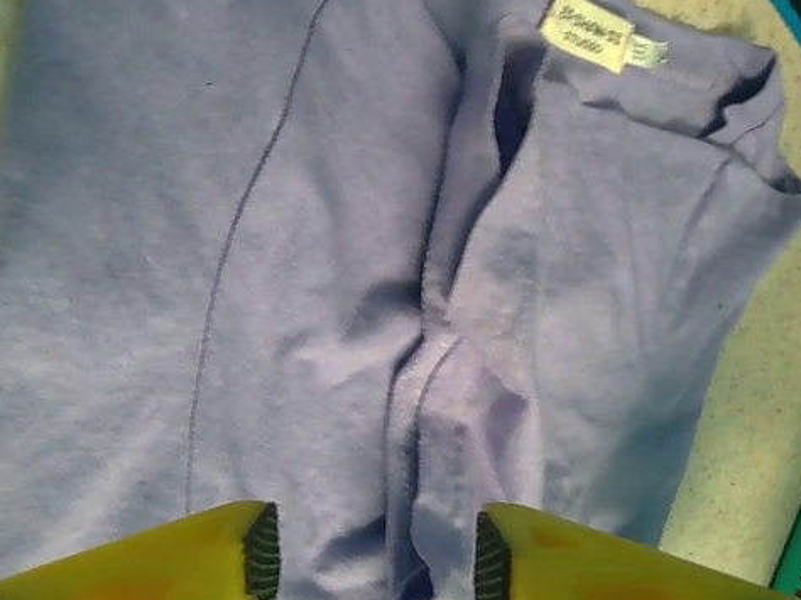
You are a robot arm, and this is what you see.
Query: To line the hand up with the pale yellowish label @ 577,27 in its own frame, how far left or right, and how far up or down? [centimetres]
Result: Right by 6.5cm / up by 5.3cm.
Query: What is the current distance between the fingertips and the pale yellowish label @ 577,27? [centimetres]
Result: 18.3cm.
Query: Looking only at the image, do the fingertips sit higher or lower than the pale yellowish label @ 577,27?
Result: Lower.
